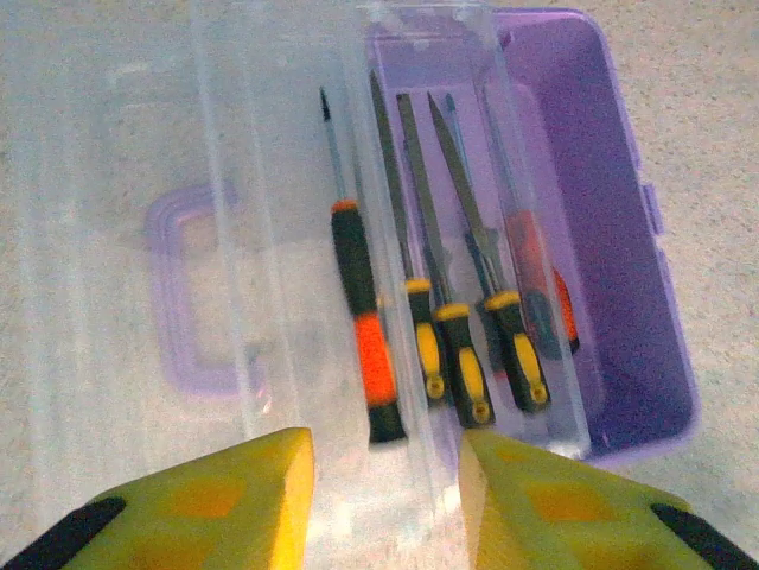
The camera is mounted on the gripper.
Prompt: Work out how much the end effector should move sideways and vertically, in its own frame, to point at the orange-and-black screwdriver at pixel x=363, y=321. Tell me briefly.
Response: Shift 1 centimeter to the left and 2 centimeters down.

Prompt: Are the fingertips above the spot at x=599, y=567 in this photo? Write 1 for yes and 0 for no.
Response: 1.

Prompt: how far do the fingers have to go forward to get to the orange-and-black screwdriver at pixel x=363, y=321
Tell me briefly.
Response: Looks like 8 centimeters.

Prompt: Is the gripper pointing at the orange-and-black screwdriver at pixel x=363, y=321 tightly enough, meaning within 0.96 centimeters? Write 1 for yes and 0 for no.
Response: 0

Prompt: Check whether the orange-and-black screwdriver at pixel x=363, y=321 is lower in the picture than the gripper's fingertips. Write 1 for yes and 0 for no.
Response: 0.

